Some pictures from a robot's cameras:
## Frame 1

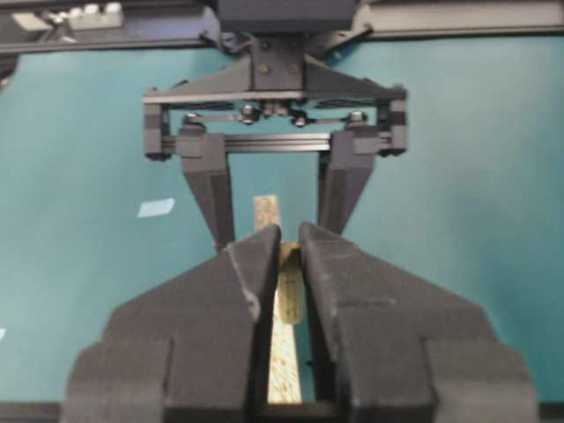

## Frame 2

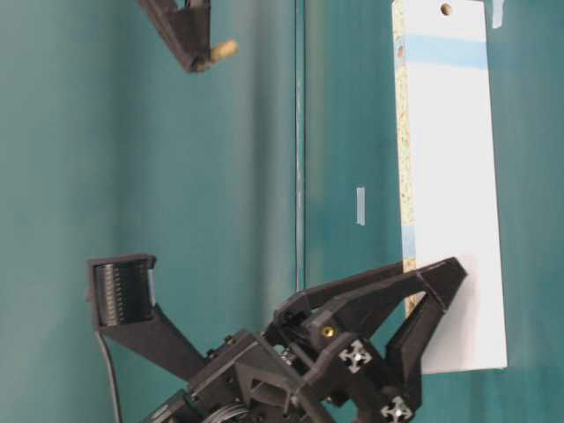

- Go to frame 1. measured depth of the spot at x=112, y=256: 415mm
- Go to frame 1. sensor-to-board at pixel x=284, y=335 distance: 312mm
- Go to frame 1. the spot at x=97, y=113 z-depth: 582mm
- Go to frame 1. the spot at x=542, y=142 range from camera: 495mm
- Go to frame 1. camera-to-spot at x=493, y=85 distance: 582mm
